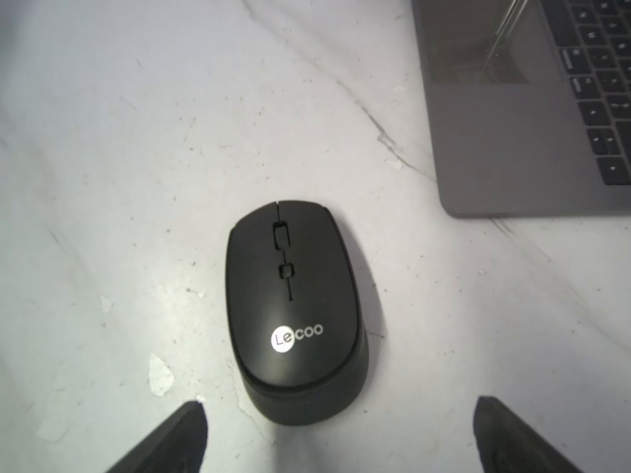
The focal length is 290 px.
Query: If the arm must stay on the far side of the laptop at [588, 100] from the black mouse, which side of the laptop should it be on, left or right? Format: JSON
Result: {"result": "right"}
Query: Excluding the object nearer the right edge of the view, which one remains, the laptop or the black mouse? Format: JSON
Result: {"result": "the black mouse"}
Query: A scanner reads this picture one horizontal line at a time, beginning with the top line. Which of the black mouse or the laptop does it reach first? Format: JSON
Result: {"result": "the laptop"}
Query: Were both items moved onto the same ray from the camera without changing their distances, which would be the occluder, the black mouse or the laptop? Format: JSON
Result: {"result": "the black mouse"}
